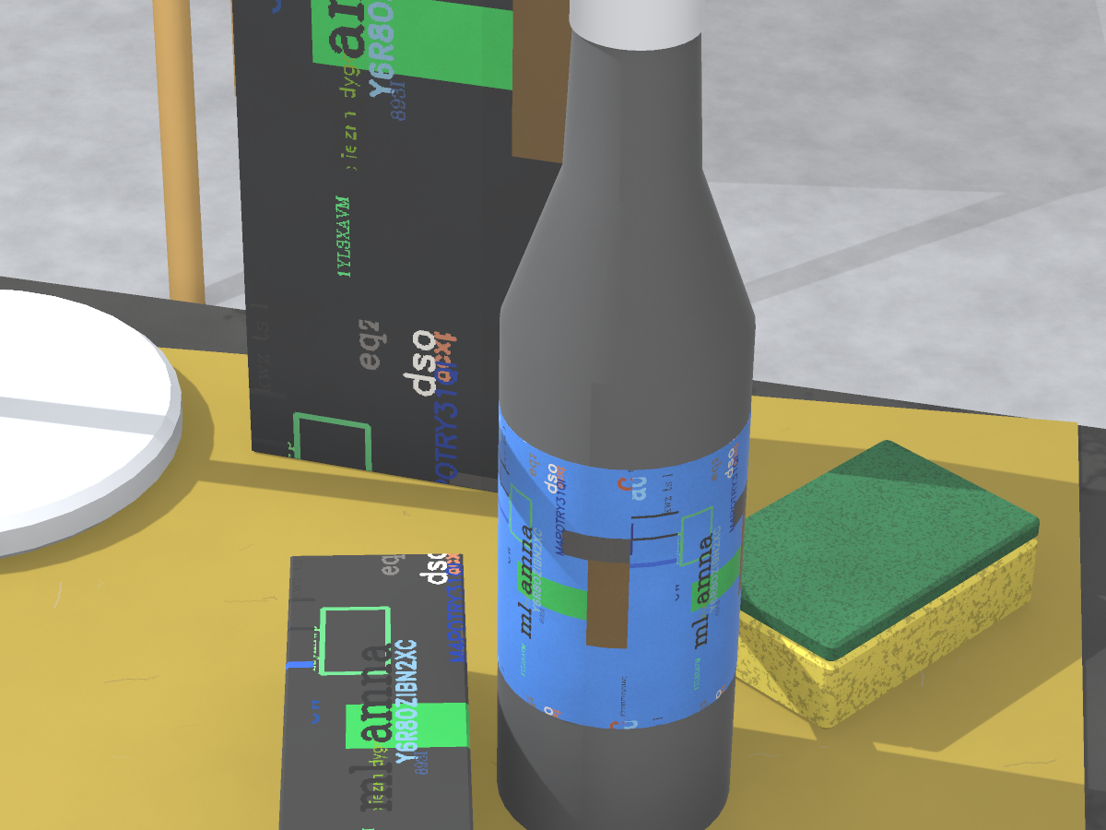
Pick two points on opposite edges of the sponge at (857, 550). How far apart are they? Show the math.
True size ≈ 6.3 cm
Edge pixels: (813, 480), (930, 664)
Size in pixels = √((930 − 813)² + (664 − 480)²) = 218 px
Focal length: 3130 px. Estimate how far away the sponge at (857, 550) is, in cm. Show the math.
Depth = focal length × true size / size in pixels = 3130 × 6.3 / 218 = 90.5 cm
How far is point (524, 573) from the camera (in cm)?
74.8
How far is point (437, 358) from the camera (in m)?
0.898
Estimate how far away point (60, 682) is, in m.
0.837
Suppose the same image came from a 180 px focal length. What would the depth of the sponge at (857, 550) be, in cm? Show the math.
Depth = focal length × true size / size in pixels = 180 × 6.3 / 218 = 5.2 cm
